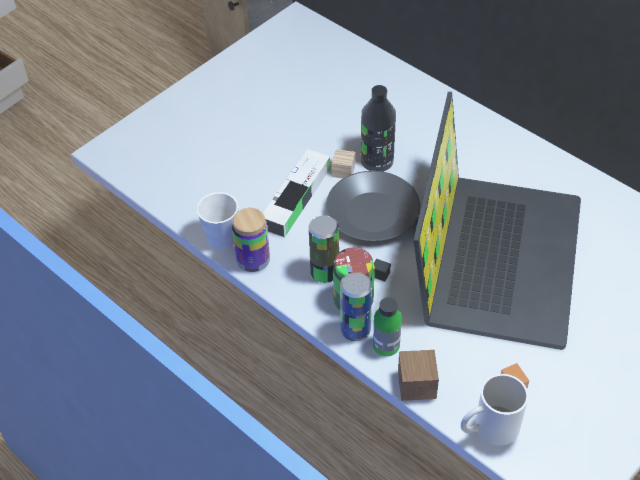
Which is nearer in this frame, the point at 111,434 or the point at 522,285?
the point at 111,434

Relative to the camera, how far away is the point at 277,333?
105.25 inches

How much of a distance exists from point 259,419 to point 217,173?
0.741 meters

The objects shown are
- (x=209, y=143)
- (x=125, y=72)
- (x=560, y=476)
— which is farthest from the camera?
(x=125, y=72)

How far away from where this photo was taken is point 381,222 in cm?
194.7

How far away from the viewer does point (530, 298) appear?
1.814 metres

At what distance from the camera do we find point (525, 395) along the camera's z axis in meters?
1.597

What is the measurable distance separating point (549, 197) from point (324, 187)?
1.428 ft

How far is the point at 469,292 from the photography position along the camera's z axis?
182.6cm

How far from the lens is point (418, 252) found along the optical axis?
5.401ft

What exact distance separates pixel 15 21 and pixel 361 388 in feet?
6.185

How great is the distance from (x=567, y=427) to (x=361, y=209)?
0.574m

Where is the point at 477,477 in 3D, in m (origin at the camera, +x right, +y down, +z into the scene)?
(0.369, 0.556, 2.398)

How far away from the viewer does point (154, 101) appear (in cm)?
218.5

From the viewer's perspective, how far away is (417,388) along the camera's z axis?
1.672m

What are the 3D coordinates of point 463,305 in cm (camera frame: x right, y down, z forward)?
(25.3, 11.6, 180.6)

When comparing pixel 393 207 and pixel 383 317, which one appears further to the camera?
pixel 393 207
